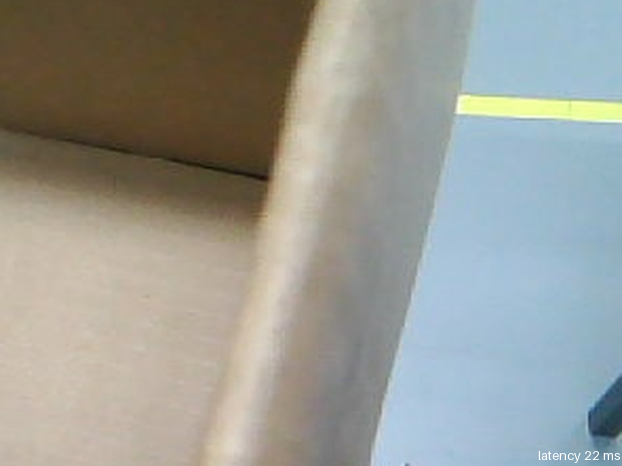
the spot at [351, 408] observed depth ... 12.0 centimeters.
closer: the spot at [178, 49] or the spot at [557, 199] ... The spot at [178, 49].
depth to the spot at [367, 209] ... 11.0 centimeters.
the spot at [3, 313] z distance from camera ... 32.6 centimeters.
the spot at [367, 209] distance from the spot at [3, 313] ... 24.2 centimeters.
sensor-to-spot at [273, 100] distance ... 28.7 centimeters.
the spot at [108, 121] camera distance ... 30.9 centimeters.
